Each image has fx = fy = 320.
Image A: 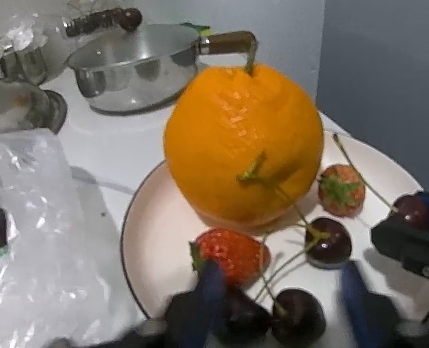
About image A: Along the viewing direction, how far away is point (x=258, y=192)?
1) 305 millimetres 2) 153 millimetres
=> 2) 153 millimetres
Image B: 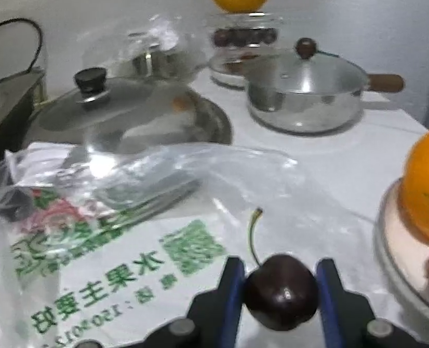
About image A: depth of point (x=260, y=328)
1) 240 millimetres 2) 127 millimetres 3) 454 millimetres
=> 2) 127 millimetres
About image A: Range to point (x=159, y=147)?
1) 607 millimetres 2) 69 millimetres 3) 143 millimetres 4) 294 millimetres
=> 4) 294 millimetres
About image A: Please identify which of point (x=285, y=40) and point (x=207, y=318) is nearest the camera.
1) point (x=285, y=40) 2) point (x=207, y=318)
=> 2) point (x=207, y=318)
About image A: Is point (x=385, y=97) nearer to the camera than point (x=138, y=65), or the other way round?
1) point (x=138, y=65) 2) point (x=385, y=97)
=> 1) point (x=138, y=65)
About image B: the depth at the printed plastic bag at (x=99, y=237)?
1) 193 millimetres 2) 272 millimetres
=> 2) 272 millimetres
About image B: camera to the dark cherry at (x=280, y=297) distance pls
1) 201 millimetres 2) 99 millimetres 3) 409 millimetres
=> 2) 99 millimetres
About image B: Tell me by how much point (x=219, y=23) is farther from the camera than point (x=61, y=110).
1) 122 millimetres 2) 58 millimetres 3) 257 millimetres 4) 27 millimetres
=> 1) 122 millimetres
